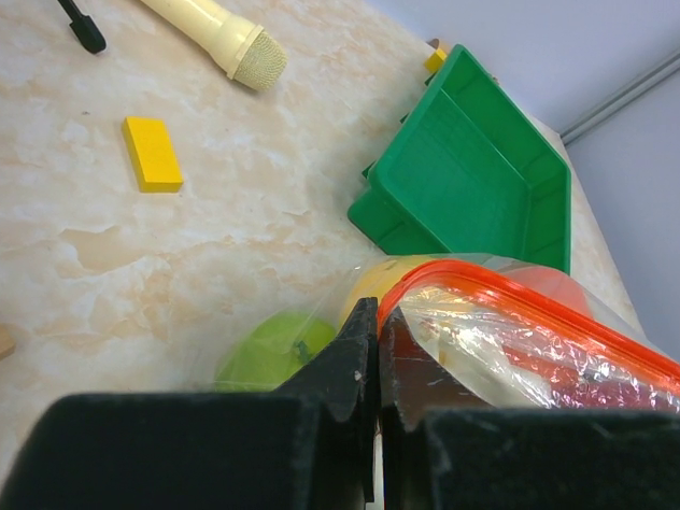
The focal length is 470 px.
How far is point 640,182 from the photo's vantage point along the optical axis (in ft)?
2.663

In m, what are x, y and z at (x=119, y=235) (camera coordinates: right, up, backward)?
(-0.129, 0.012, -0.283)

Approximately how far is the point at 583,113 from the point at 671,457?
41.03 inches

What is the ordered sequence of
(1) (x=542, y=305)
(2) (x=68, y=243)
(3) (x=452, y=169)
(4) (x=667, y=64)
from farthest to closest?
(4) (x=667, y=64), (3) (x=452, y=169), (2) (x=68, y=243), (1) (x=542, y=305)

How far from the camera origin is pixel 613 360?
0.535 ft

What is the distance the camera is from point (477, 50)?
2.495ft

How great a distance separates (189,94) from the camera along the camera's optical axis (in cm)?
36.7

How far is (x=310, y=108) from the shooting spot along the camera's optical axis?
452 mm

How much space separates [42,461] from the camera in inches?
1.30

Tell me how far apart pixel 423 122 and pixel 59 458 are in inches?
22.94

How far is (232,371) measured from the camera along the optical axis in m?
0.281

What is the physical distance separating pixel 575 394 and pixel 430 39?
2.292ft

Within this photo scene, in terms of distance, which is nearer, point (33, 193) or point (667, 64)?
point (33, 193)

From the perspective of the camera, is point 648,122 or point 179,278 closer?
point 179,278

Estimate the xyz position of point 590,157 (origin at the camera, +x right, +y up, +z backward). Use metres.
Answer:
(0.510, 0.199, -0.906)

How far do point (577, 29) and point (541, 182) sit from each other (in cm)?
29.1

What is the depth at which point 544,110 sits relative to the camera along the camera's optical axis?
89.2 centimetres

